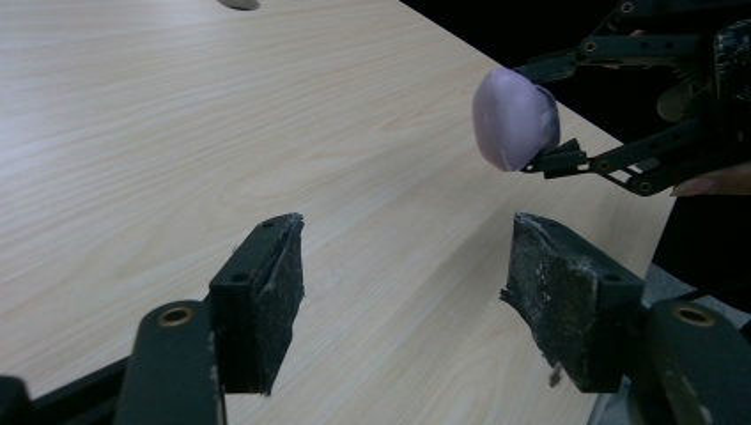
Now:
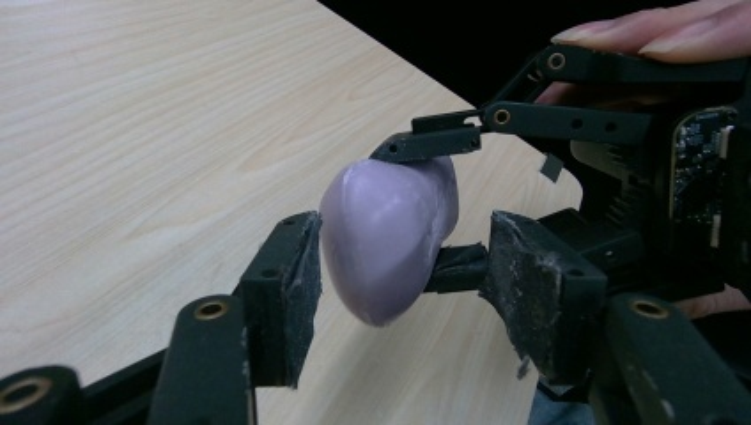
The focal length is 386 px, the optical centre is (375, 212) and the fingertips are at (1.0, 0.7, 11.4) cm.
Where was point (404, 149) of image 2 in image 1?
[525, 72]
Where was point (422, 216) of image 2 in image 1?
[539, 110]
